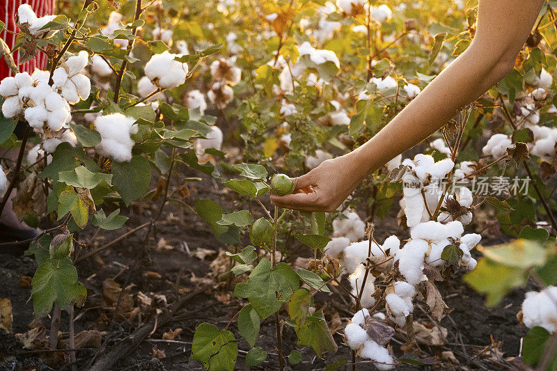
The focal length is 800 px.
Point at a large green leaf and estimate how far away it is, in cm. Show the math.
Position in the image: (131, 178)
Endpoints: (127, 205), (136, 155)
Span in the image = √((136 - 127)² + (205 - 155)²) = 51 px
True span ≈ 8.0 cm
Distance = focal length × true span / span in the image = 800 × 8.0 / 51 = 125.5 cm
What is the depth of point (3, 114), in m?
1.165
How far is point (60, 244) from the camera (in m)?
1.097
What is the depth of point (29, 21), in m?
1.138
